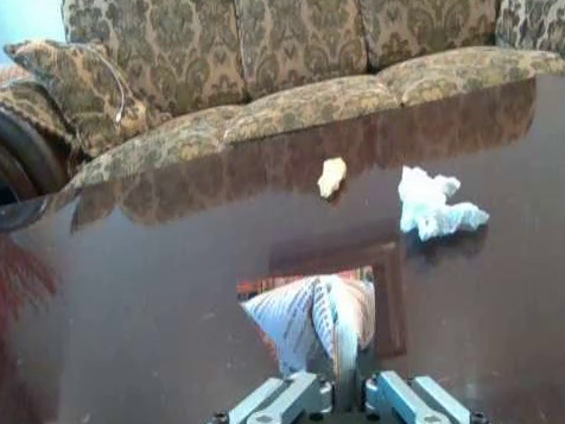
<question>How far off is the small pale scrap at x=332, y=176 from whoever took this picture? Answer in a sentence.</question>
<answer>In this image, the depth of the small pale scrap at x=332, y=176 is roughly 502 mm.</answer>
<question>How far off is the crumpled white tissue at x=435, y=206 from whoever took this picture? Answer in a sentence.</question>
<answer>In this image, the depth of the crumpled white tissue at x=435, y=206 is roughly 350 mm.</answer>
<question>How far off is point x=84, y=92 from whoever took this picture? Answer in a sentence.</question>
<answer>In this image, the depth of point x=84, y=92 is roughly 1398 mm.</answer>
